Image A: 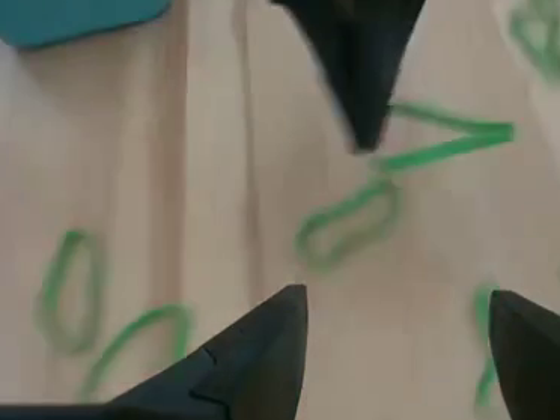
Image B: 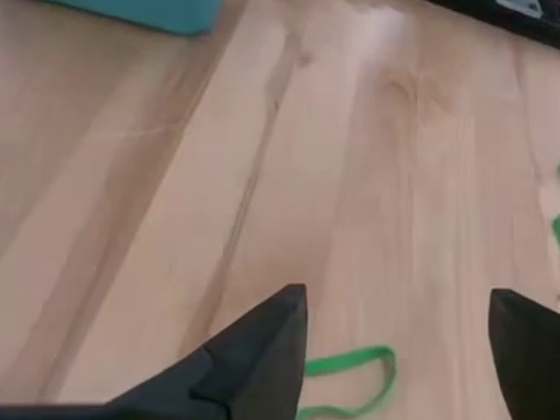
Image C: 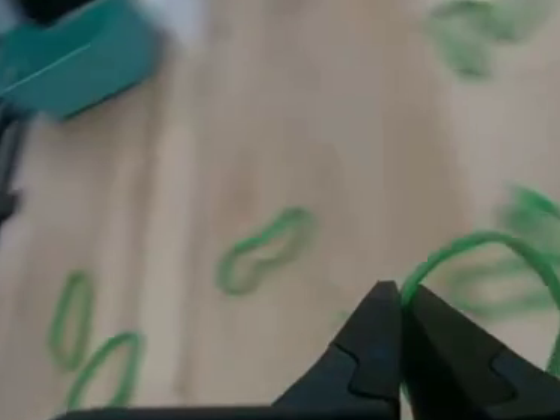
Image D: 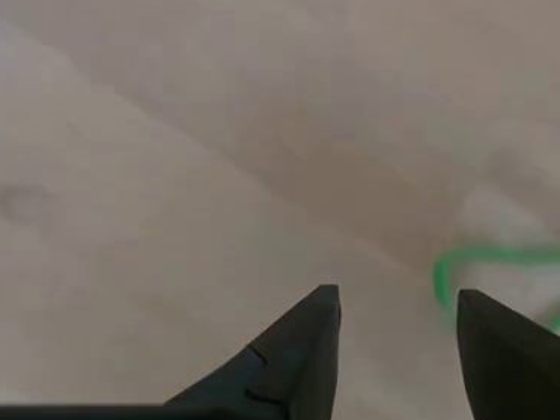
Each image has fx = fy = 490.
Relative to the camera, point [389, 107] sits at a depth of 0.139 m.
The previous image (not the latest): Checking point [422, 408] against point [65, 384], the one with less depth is point [422, 408].
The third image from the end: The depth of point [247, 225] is 0.260 m.
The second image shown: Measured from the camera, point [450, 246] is 0.275 m away.
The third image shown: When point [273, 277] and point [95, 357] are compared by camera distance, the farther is point [95, 357].
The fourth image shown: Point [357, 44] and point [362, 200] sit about 0.045 m from each other.
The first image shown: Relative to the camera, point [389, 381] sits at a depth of 0.241 m.
